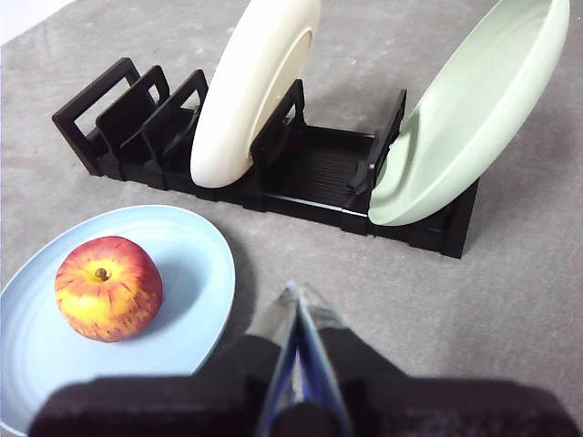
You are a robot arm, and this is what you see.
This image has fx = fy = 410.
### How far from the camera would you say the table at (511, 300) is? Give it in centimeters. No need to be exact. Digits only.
30

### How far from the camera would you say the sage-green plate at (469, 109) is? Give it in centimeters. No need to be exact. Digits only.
33

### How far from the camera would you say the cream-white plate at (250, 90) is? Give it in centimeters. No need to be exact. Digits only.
28

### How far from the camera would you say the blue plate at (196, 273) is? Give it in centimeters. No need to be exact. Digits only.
35

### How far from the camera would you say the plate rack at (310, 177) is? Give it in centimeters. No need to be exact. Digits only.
41

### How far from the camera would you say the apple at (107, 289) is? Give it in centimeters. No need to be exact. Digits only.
28

